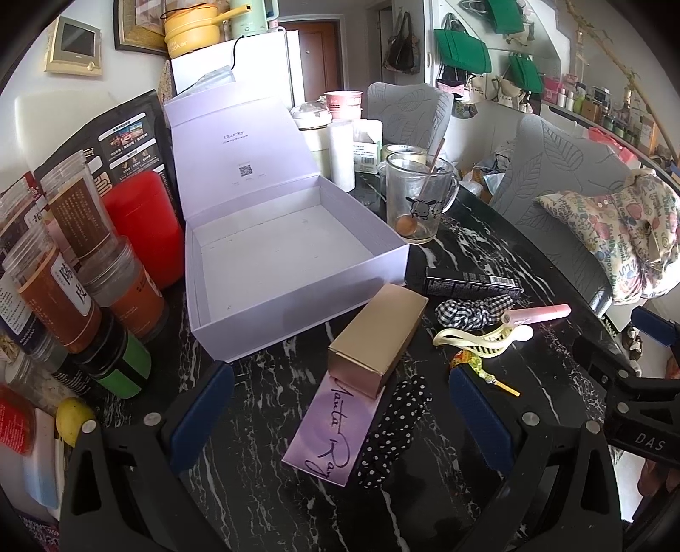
The gold carton at pixel (x=378, y=335) is how far from the camera?
Answer: 19.5cm
Depth to pixel (x=451, y=167), please.
Answer: 28.2cm
depth of pixel (x=290, y=118) relative to the open lavender box at pixel (x=297, y=297), how much more
Answer: 17.3cm
Which is at a greater distance from the camera, pixel (x=537, y=154) or pixel (x=485, y=187)?
Answer: pixel (x=485, y=187)
I'd like the distance from the camera to pixel (x=389, y=392).
Answer: 20.8cm
How far back from the lens is pixel (x=399, y=71)?
Answer: 160.0cm
